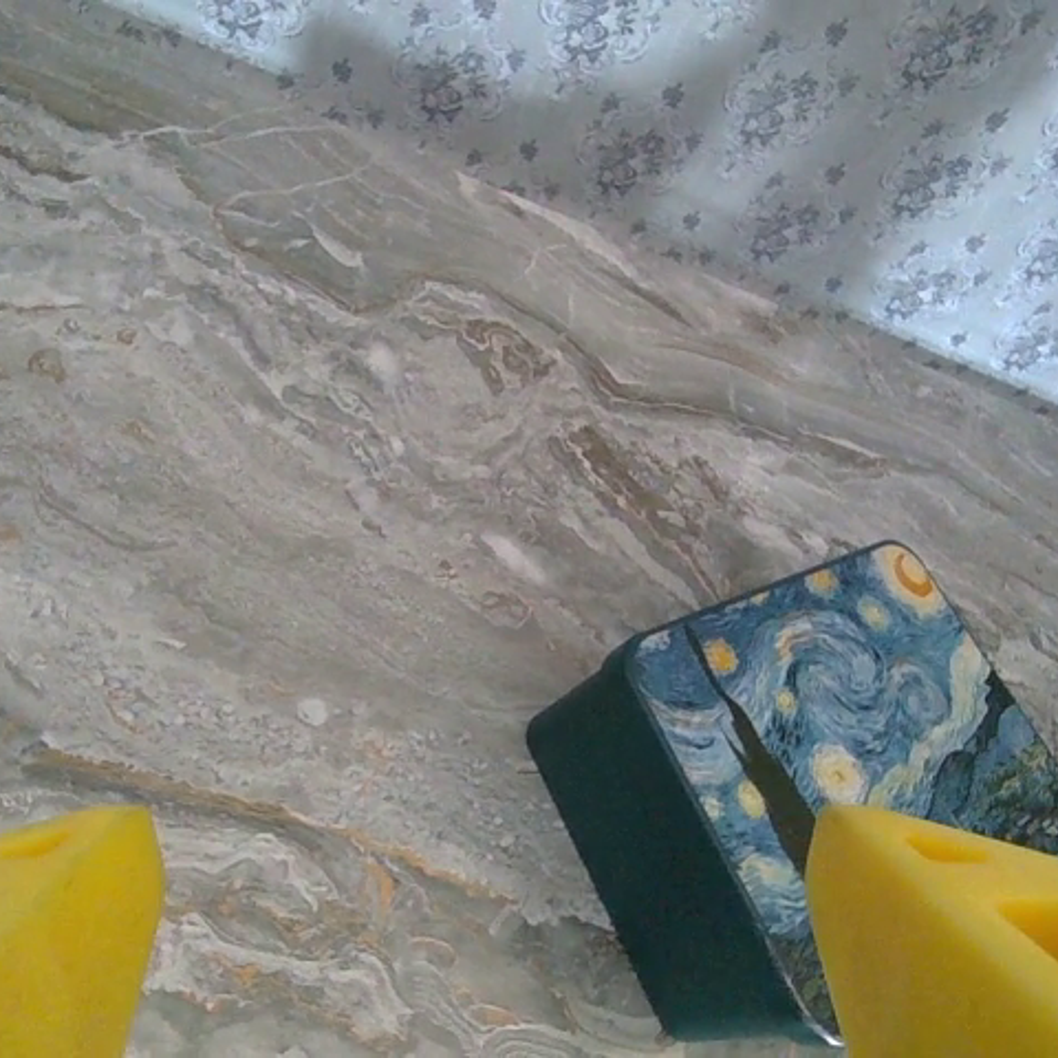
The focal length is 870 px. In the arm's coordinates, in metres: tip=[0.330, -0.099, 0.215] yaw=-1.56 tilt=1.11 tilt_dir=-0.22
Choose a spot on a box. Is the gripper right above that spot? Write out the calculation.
Box: pixel (814, 772)
Spot straight below the gripper: (193, 1027)
Error right in the image ≈ 0.174 m
Error up in the image ≈ 0.074 m
Image right, in the arm's axes = (cos(yaw), sin(yaw)) = (cos(-1.56), sin(-1.56)) = (0.011, -1.000)
Image up, in the arm's axes = (-sin(yaw), cos(yaw)) = (1.000, 0.011)
Move = error right * image right + error up * image up = 0.174 * (0.011, -1.000) + 0.074 * (1.000, 0.011) = (0.076, -0.173) m
Goal = tip + move = (0.330, -0.099) + (0.076, -0.173) = (0.406, -0.272) m
Length of the move = sqrt(0.076^2 + (-0.173)^2) = 0.189 m
Lined up (within 0.02 m)? 0.189 >= 0.02, so no
